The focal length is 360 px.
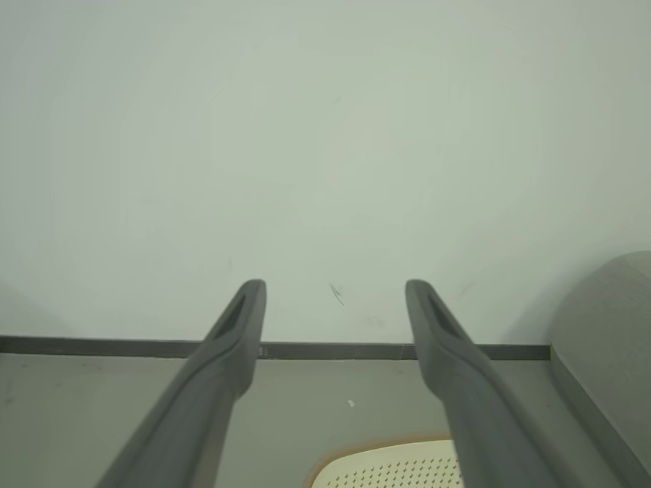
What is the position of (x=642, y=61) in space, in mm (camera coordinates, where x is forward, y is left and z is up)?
(462, -457, 263)

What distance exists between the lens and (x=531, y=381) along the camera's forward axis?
0.722m

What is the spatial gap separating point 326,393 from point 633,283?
551mm

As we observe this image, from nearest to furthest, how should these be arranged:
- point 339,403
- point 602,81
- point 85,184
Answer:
point 602,81 → point 85,184 → point 339,403

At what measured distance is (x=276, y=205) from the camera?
1.909 ft

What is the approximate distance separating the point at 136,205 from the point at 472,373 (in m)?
0.611

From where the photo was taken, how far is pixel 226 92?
492 millimetres

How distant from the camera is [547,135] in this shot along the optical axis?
0.522m

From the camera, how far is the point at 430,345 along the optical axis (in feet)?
0.284

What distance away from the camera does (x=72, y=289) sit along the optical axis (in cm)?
66.1

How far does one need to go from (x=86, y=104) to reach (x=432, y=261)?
1.960 feet

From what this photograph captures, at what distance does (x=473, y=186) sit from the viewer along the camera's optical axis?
568mm

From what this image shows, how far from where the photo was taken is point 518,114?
19.94 inches

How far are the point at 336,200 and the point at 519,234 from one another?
13.24 inches

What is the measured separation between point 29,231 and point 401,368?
2.372 feet

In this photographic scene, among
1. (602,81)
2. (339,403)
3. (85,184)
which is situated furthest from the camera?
(339,403)

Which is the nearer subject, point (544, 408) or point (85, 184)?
point (85, 184)

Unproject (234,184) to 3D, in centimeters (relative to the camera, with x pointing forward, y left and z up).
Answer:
(56.2, 14.0, 9.4)

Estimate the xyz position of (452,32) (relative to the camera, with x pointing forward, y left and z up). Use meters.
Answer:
(0.452, -0.170, 0.282)

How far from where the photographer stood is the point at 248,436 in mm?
581

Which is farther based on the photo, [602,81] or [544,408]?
[544,408]

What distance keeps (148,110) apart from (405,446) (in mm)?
572
